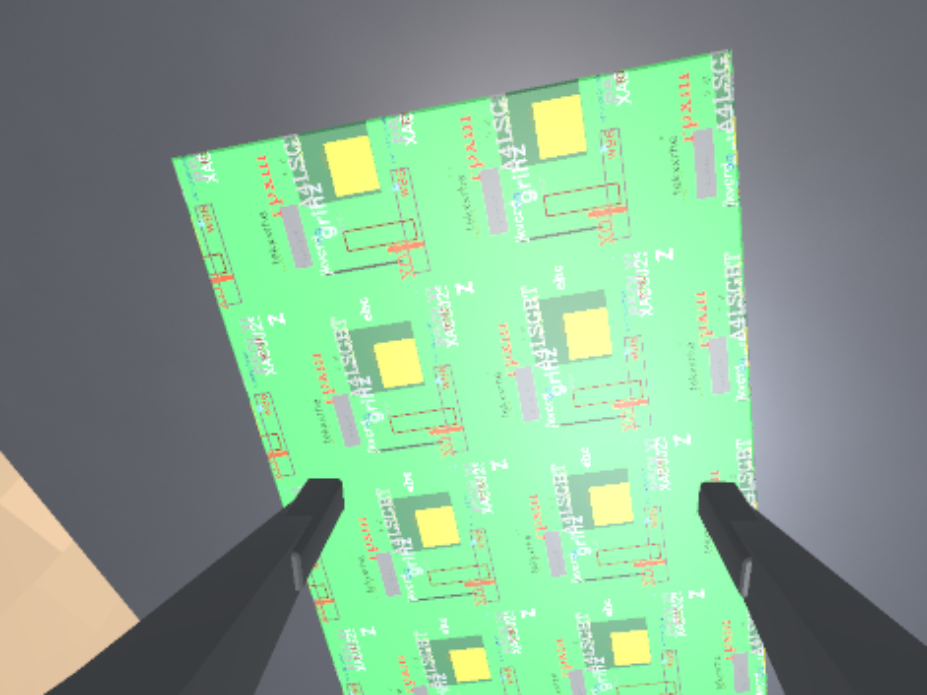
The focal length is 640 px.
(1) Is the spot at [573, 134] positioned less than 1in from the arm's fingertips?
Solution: no
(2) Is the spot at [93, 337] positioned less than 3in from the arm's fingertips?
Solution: no
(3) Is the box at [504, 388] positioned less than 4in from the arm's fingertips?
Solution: yes
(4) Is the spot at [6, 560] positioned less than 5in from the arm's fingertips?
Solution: no
